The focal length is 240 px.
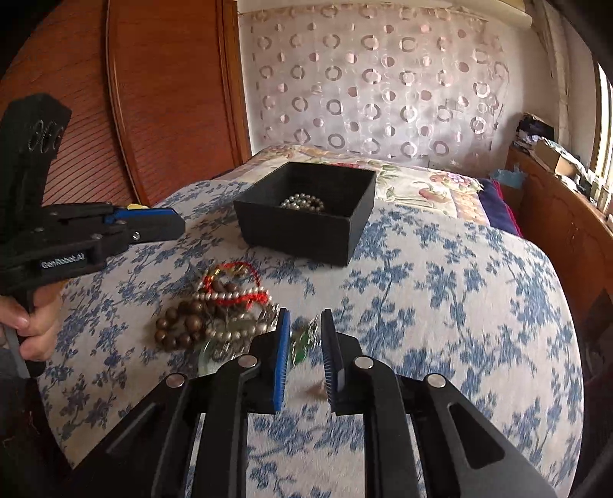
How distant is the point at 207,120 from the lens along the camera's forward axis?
100.7 centimetres

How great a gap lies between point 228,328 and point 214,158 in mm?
1236

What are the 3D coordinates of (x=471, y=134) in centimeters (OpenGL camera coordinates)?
(136.5, 101.7, -137.2)

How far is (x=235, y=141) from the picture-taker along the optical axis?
1.27m

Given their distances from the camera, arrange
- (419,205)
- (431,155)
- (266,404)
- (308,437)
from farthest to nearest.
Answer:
1. (431,155)
2. (419,205)
3. (308,437)
4. (266,404)

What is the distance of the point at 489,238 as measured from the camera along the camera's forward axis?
24.8cm

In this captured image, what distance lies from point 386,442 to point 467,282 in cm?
21.5

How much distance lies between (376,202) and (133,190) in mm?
935

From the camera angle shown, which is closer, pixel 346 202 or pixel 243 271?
pixel 243 271

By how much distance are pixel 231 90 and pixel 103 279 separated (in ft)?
4.27

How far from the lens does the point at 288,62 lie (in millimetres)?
1537

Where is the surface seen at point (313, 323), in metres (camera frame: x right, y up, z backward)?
(0.007, -0.052, -0.182)

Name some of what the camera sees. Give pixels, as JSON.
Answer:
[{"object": "pearl necklace", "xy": [302, 203]}, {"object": "red cord bracelet", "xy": [234, 283]}]

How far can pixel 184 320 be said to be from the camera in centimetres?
18.4

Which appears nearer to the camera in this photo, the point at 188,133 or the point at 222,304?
the point at 222,304

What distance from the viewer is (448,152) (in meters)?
1.58

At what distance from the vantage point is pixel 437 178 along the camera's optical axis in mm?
1073

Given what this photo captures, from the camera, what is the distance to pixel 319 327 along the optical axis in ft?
0.59
